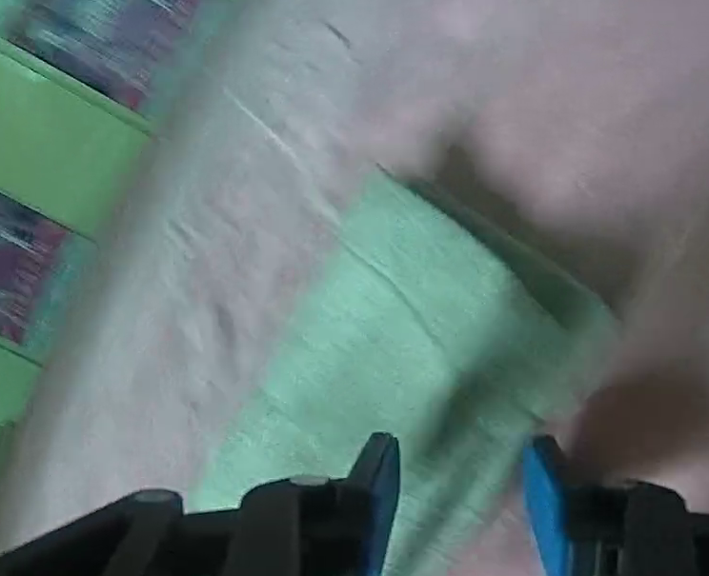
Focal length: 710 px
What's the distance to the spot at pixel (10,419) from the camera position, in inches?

approx. 78.3 inches

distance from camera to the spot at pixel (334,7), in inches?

approx. 17.8 inches

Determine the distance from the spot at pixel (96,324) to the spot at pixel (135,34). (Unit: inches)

approx. 46.0 inches

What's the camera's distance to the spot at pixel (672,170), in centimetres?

approx. 15.9 centimetres

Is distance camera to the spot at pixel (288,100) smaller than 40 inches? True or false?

true

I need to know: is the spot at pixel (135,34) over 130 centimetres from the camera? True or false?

true

